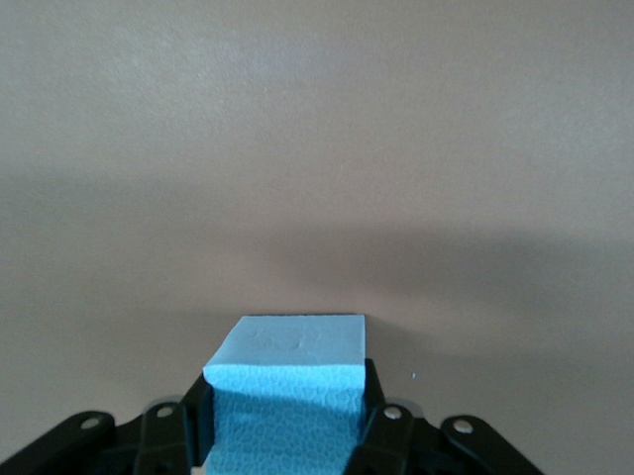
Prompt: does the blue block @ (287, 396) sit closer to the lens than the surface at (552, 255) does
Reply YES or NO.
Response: YES

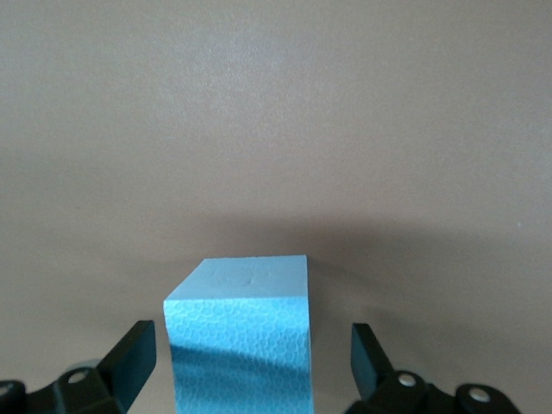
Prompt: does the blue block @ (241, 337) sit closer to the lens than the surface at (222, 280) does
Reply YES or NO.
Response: YES

